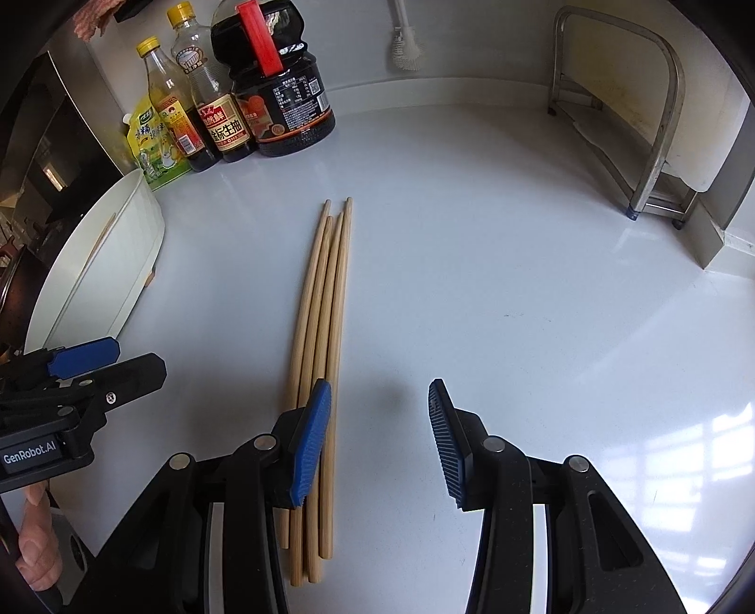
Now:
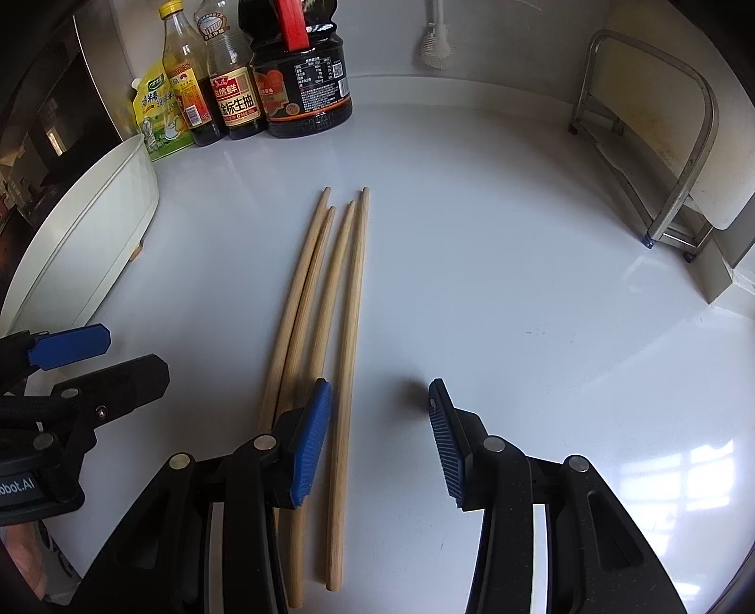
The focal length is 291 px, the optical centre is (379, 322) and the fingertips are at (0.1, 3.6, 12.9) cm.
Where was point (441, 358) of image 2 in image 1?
[430, 354]
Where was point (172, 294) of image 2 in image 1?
[187, 313]
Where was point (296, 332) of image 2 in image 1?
[300, 336]
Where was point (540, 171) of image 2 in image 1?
[516, 159]
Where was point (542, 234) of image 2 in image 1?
[520, 221]
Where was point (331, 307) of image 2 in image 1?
[326, 311]
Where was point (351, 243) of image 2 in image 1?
[338, 251]
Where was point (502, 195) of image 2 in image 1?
[479, 188]
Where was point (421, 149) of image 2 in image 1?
[401, 153]
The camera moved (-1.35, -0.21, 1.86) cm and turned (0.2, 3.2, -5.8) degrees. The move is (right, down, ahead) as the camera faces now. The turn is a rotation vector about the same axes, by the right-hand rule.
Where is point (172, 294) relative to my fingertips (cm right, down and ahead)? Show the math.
In image 1: (187, 313)
Lens distortion: too large to triangulate
Depth by eye ~ 16.8 cm
Right of the camera ~ -14.7 cm
Down from the camera ~ -1.9 cm
Offset = (right, down, depth) - fingertips = (-14.7, -1.9, 16.8) - (0.1, 3.6, 12.9) = (-14.8, -5.5, 3.9) cm
Between the fingers? no
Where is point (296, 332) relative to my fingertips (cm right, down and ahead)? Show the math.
In image 1: (300, 336)
Lens distortion: small
With the camera's turn undone = (300, 336) rotated by (-0.2, -3.2, 5.8) degrees = (281, 328)
Parallax in x = 281 - 296 = -15 px
Pixels from centre = 281 - 379 = -98 px
Depth = (focal length * move right - pixels from centre * move ahead) / parallax = (291 * (-1.35) - (-98) * 1.86) / (-15) = (-392.85 - (-182.28)) / (-15) = -210.57 / (-15) = 14.0 cm
Right of the camera ~ -4.2 cm
Down from the camera ~ 0.5 cm
Offset = (right, down, depth) - fingertips = (-4.2, 0.5, 14.0) - (0.1, 3.6, 12.9) = (-4.3, -3.1, 1.1) cm
Between the fingers? no
